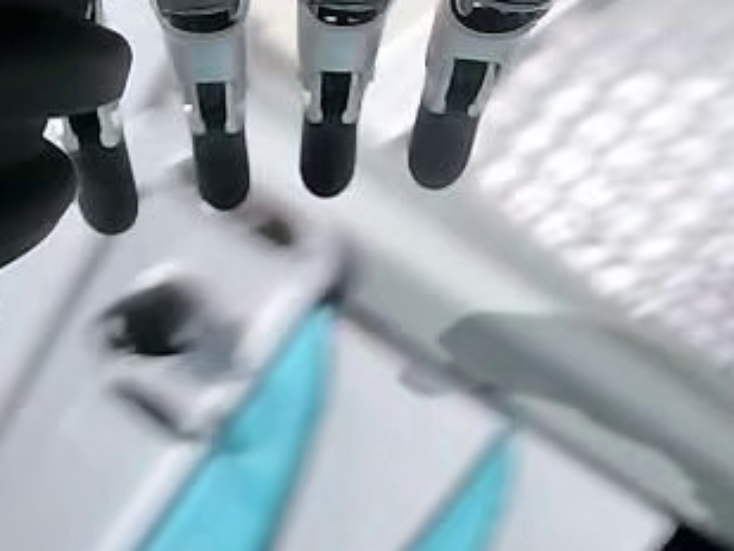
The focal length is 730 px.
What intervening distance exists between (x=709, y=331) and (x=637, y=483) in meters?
0.09

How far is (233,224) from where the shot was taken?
0.770 ft

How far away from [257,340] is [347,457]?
5.3cm

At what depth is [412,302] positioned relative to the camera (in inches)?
9.74

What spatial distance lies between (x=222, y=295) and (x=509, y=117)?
13.2 centimetres

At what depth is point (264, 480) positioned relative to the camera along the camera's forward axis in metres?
0.26

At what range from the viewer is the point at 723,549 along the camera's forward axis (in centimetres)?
28.8

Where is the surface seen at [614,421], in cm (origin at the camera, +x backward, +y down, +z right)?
(-26.7, 5.3, 8.6)

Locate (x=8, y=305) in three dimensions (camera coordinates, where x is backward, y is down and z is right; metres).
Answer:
(-0.247, 0.011, -0.128)

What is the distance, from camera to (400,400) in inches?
9.96

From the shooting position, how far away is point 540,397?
26.2 centimetres

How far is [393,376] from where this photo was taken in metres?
0.25

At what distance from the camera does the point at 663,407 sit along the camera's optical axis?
27.2 cm

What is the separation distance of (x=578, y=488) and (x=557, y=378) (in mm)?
43

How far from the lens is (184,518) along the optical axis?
0.871 ft

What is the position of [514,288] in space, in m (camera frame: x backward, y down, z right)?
(-0.262, 0.006, 0.050)
